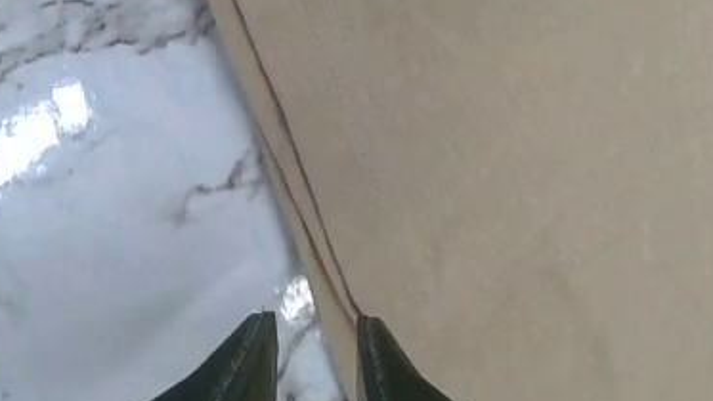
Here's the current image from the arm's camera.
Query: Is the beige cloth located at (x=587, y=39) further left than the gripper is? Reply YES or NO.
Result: NO
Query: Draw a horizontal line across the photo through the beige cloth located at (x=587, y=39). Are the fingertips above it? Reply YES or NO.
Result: NO
